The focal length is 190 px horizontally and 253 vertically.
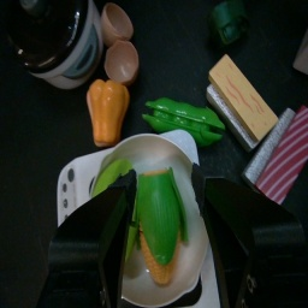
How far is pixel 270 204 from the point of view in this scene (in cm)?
8.4

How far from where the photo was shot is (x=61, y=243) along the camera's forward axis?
0.07 metres

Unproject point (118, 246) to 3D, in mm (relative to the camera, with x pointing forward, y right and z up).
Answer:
(110, -21, -40)

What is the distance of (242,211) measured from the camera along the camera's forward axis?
8.1 cm

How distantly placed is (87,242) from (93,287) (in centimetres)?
1.2

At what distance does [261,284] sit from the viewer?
67 mm

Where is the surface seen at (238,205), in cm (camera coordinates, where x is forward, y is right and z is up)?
(8.5, 3.9, -1.7)

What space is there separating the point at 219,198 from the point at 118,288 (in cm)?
6.4

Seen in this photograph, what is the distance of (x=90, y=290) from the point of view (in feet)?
0.22

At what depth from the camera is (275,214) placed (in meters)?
0.08

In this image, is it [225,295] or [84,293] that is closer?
[84,293]

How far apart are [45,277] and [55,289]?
222 millimetres

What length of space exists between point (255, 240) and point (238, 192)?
2.8 cm

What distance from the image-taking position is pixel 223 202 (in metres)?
0.09

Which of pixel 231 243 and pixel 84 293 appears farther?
pixel 231 243

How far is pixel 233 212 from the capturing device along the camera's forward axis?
0.08 m

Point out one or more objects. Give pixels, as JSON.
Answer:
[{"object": "pot", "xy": [54, 36]}, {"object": "small white pan", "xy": [183, 149]}, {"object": "butter stick", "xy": [240, 94]}, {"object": "green pea pod", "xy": [183, 117]}, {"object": "orange pepper", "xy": [107, 111]}, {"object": "corn", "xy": [157, 226]}]
